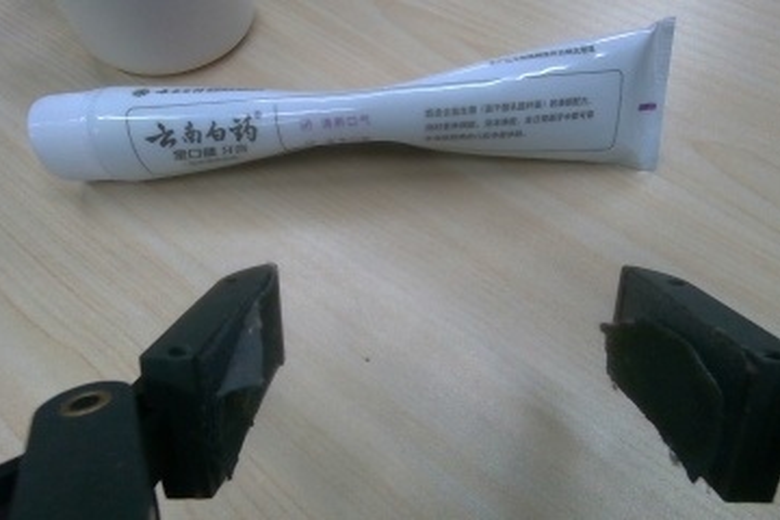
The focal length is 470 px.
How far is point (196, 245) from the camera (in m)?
0.149
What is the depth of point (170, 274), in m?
0.144
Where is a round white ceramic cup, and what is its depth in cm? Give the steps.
Location: (152, 37)
Edge pixels: (81, 37), (241, 37)
Apparent size = 241 - 81 = 160 px
True size ≈ 5.8 cm
Distance from the camera = focal length * true size / apparent size = 470 * 5.8 / 160 = 17.0 cm
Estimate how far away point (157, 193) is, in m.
0.159
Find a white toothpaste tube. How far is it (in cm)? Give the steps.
Location: (564, 102)
Edge pixels: (49, 169), (663, 92)
Apparent size = sqrt((663 - 49)^2 + (169 - 92)^2) = 619 px
True size ≈ 19.3 cm
Distance from the camera = focal length * true size / apparent size = 470 * 19.3 / 619 = 14.7 cm
